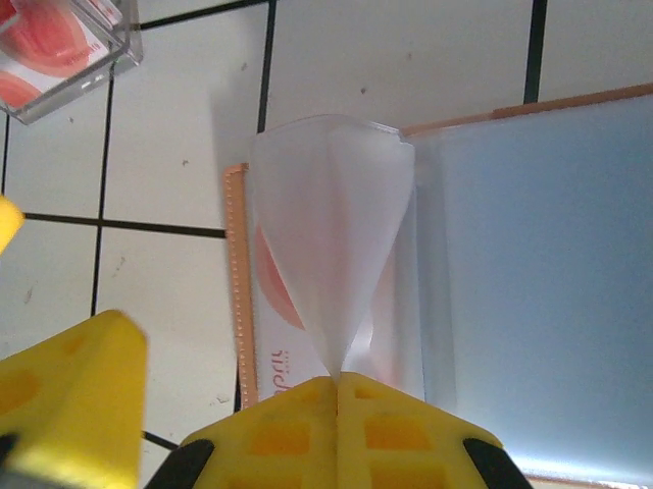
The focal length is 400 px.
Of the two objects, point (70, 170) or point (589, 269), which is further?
point (70, 170)

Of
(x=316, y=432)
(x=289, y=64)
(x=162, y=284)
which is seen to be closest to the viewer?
(x=316, y=432)

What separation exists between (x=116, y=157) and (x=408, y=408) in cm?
19.8

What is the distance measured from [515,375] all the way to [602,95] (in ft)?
0.274

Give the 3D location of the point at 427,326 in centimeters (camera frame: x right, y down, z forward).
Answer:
(3.2, 2.4, 12.6)

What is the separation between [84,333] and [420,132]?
115 mm

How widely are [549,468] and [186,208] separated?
16.7 centimetres

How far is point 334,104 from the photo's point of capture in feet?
0.498

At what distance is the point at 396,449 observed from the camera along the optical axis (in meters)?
0.071

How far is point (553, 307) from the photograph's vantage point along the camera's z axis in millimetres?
112

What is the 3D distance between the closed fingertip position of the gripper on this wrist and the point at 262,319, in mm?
68

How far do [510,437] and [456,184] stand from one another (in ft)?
0.254

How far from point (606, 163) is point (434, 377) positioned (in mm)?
80

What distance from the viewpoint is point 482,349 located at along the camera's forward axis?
11.9 centimetres

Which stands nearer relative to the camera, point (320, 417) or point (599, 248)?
point (320, 417)

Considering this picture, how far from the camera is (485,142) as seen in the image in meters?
0.127

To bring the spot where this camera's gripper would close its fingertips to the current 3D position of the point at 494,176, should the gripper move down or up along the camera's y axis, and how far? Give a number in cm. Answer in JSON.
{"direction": "up", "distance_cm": 5.7}

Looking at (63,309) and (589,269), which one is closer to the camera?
(589,269)

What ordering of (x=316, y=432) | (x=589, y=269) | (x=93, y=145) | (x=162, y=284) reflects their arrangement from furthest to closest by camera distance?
(x=93, y=145) → (x=162, y=284) → (x=589, y=269) → (x=316, y=432)

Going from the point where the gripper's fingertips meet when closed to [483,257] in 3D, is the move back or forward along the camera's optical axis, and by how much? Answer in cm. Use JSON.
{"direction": "forward", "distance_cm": 2.8}

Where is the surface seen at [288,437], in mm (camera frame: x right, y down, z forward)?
(-7, 33, 71)

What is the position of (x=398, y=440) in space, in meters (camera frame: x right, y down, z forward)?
(0.013, 0.034, 0.071)

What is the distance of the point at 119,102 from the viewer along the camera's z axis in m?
0.207

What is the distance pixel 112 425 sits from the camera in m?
0.086

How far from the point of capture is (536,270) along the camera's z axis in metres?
0.114

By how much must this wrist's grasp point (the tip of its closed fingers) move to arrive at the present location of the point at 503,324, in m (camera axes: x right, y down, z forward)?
(0.050, -0.012, 0.024)

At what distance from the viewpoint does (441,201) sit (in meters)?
0.131
